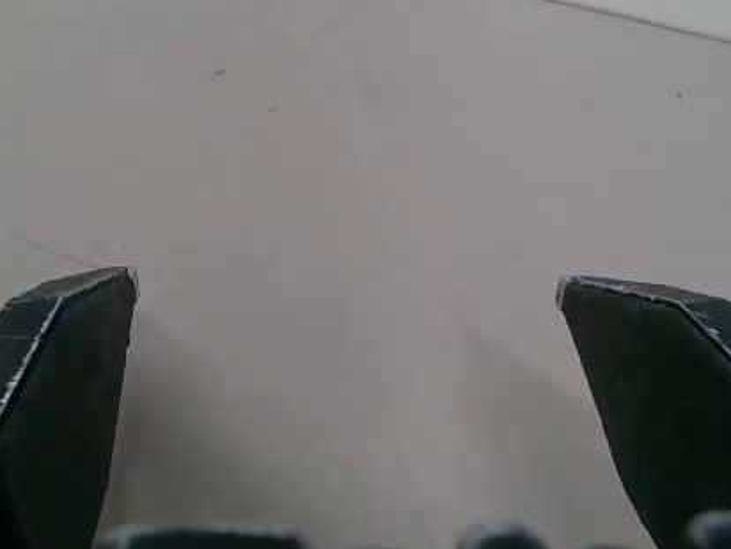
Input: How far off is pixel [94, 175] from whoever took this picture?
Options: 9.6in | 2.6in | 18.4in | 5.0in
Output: 5.0in
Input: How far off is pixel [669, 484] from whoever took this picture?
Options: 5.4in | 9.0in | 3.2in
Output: 3.2in
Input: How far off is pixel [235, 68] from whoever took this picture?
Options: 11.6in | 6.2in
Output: 6.2in
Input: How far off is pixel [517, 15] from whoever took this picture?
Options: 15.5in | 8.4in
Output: 8.4in
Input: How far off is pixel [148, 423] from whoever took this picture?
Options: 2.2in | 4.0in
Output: 4.0in
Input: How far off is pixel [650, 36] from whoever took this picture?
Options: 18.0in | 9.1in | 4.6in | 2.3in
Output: 9.1in
